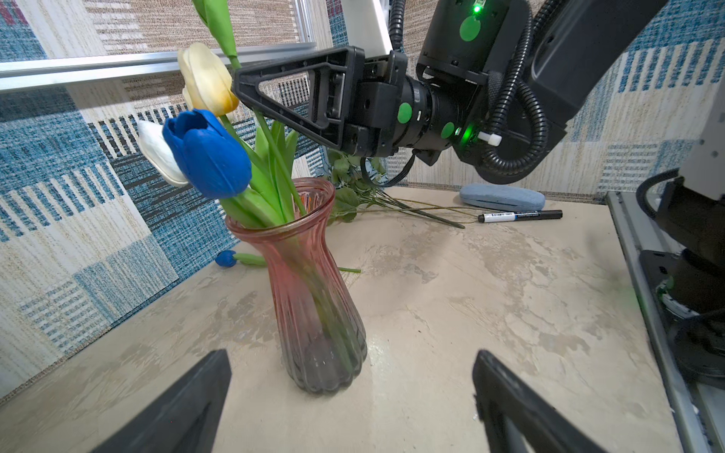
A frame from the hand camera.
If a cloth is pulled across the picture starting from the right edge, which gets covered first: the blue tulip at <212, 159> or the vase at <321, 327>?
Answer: The vase.
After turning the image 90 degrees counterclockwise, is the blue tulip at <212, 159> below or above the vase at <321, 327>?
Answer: Below.
